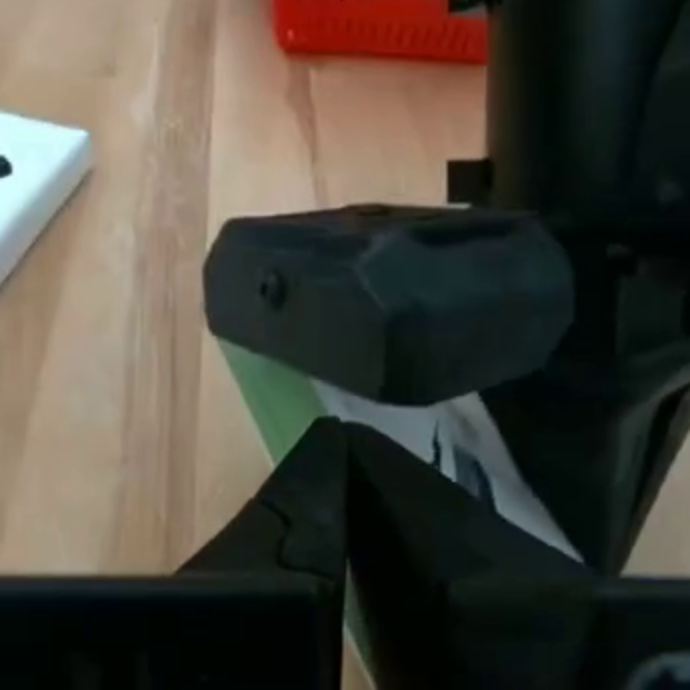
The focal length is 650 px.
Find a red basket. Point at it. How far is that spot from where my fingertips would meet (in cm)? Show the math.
Where the fingertips would meet: at (342, 442), depth ≈ 10.9 cm
Red basket: at (349, 11), depth ≈ 31.2 cm
Forward = object depth - fingertip depth = 31.2 - 10.9 = 20.3 cm
Right of the fingertips ≈ 2.3 cm
Down from the fingertips ≈ -17.5 cm
Straight-line distance = √(forward² + right² + down²) = √(20.3² + 2.3² + (-17.5)²) = 26.9 cm
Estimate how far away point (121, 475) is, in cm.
16.1
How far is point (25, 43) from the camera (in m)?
0.28
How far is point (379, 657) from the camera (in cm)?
8.1
